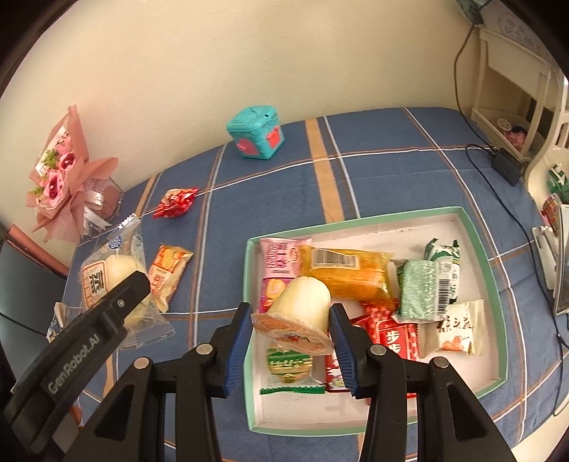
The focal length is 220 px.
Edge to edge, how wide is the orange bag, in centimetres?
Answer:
4.8 cm
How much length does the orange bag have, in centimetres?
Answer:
8.9 cm
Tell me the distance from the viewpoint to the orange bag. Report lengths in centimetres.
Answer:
19.8 cm
